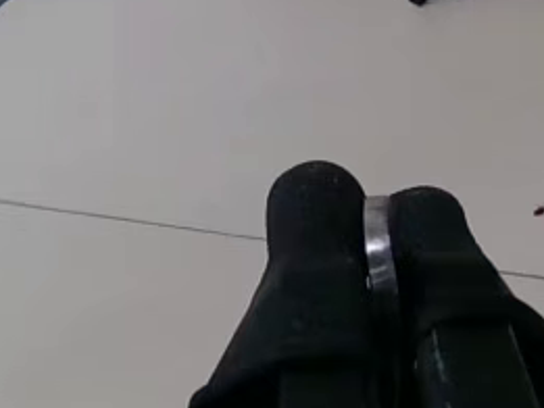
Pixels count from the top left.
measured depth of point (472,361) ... 2.6 inches
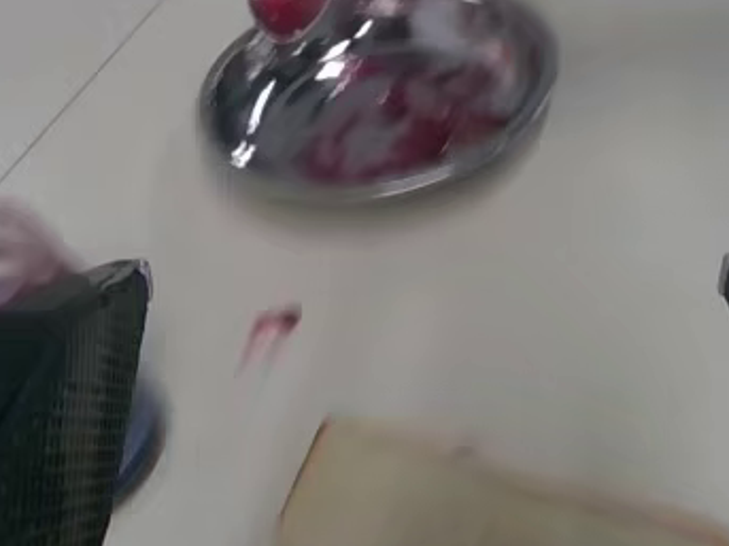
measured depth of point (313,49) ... 14.1 inches
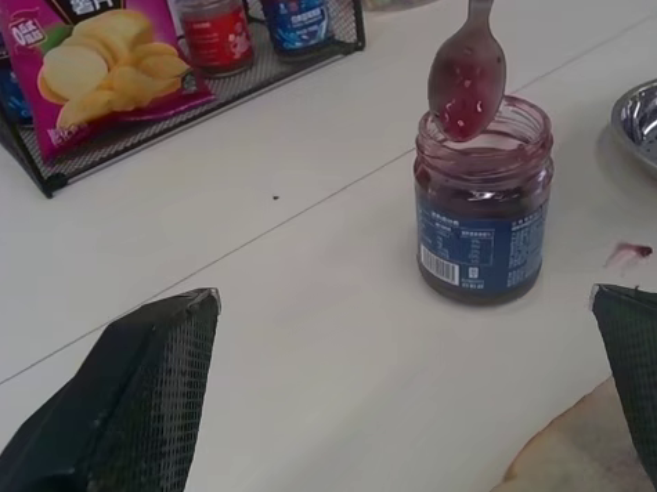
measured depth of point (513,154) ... 8.1 inches
